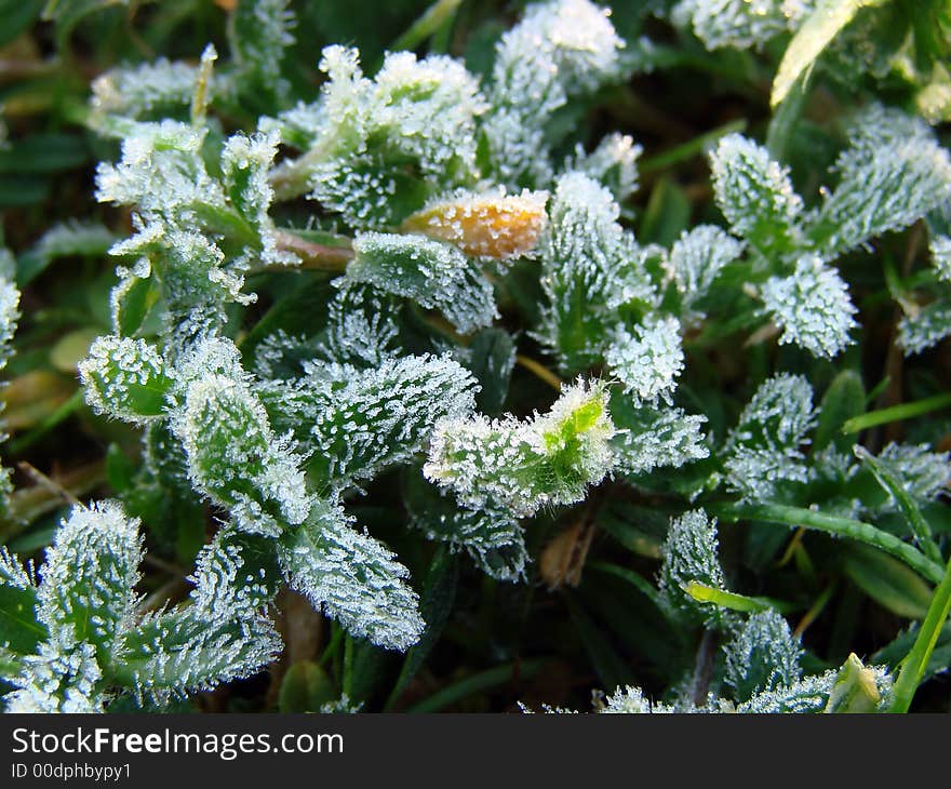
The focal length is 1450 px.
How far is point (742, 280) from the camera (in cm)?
10.2
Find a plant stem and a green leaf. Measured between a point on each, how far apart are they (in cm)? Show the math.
Plant stem: at (836, 530), depth ≈ 9.6 cm
Green leaf: at (430, 615), depth ≈ 9.7 cm
Offset across the image ≈ 2.7 cm
Depth offset = 9.7 − 9.6 = 0.1 cm
Distance = √(offset across the image² + depth offset²) = √(2.7² + 0.1²) = 2.7 cm
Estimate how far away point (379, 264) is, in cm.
9.3
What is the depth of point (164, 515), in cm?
10.2
